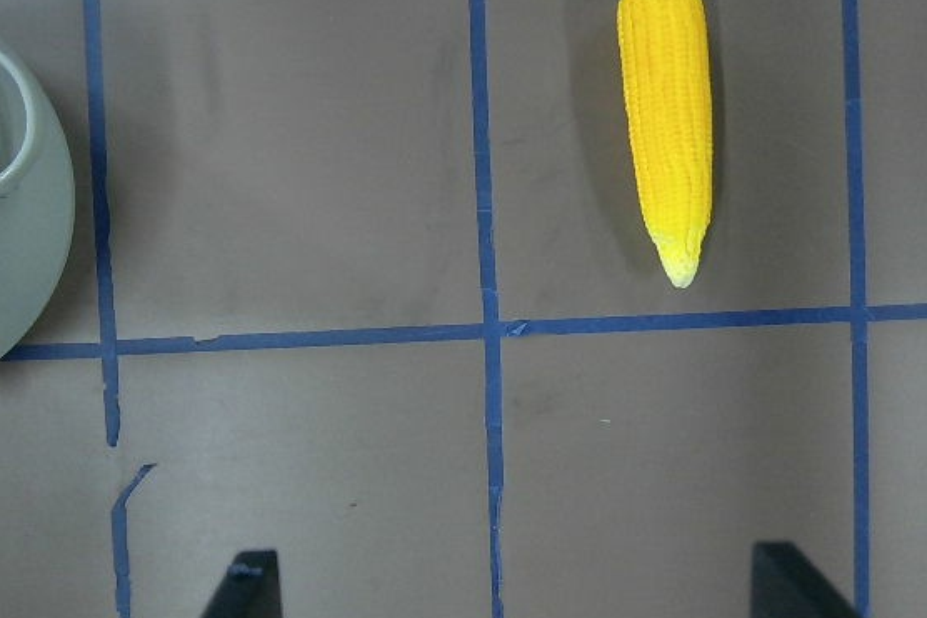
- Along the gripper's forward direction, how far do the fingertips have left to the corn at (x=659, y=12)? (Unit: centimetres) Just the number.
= 30.5
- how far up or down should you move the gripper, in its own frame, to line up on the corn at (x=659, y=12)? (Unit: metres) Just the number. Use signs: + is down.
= -0.184
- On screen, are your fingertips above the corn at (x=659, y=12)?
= no
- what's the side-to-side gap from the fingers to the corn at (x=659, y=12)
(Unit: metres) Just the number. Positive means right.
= +0.103
